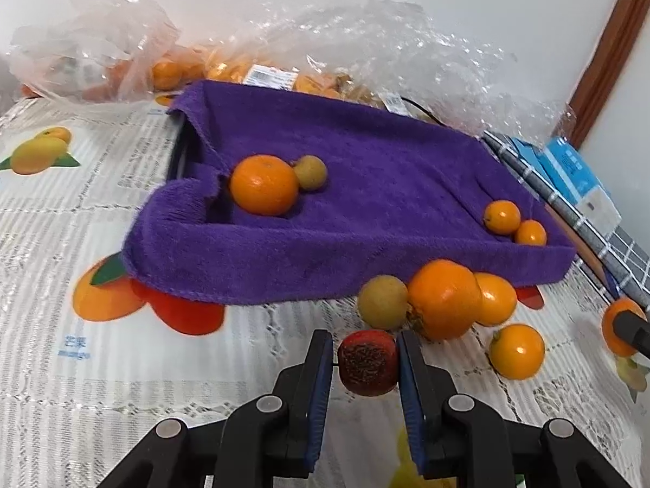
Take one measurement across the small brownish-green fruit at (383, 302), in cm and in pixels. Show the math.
True size ≈ 2.5 cm
Opposite edges: (357, 302), (407, 302)
Size in pixels = 407 - 357 = 50 px
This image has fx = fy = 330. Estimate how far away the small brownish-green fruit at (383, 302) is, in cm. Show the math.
Depth = focal length × true size / size in pixels = 330 × 2.5 / 50 = 16.5 cm
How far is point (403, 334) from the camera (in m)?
0.113
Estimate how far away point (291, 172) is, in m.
0.196
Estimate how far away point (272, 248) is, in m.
0.144
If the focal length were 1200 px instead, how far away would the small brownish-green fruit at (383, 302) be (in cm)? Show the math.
Depth = focal length × true size / size in pixels = 1200 × 2.5 / 50 = 60.0 cm
